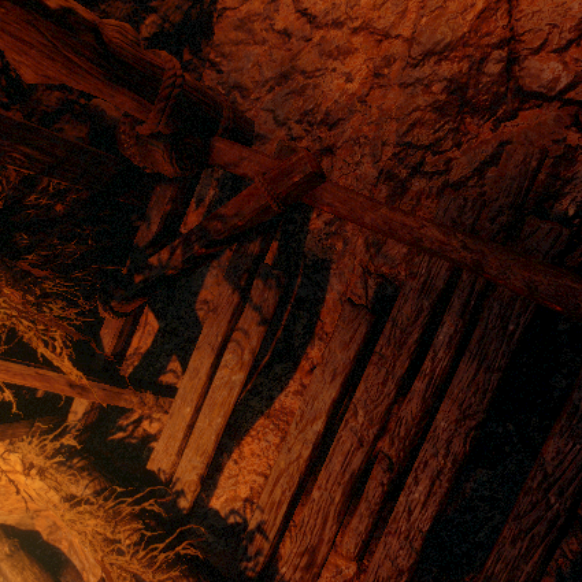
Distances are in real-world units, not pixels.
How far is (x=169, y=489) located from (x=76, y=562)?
155cm

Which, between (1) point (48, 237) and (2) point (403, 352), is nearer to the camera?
(2) point (403, 352)

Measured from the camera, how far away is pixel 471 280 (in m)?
2.34

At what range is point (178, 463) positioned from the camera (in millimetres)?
3418

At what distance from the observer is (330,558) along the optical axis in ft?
8.88

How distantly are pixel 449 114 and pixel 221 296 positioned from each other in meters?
2.04

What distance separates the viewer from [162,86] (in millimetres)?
2703

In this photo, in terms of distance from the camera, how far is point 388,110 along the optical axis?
3.02 meters

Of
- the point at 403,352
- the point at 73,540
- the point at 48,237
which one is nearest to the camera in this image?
the point at 403,352

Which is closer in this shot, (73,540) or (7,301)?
(7,301)

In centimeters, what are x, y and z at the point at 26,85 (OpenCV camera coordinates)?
(-166, -132, 302)

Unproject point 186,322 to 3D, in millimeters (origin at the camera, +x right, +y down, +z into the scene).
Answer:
(-891, 274, 4034)

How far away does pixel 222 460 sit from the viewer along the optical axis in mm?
3346

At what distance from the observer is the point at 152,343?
416 centimetres

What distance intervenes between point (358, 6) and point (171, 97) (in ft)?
5.32

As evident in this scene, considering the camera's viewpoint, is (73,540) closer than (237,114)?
No

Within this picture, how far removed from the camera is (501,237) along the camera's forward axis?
2269 millimetres

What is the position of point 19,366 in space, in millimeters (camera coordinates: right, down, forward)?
(-1810, 507, 3263)

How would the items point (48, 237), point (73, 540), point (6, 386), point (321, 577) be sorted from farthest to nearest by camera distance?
1. point (73, 540)
2. point (6, 386)
3. point (48, 237)
4. point (321, 577)

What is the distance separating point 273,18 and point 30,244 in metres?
2.55

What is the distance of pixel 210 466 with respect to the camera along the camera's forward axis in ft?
10.7

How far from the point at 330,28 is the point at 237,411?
305cm

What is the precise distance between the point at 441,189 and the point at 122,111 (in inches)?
84.3
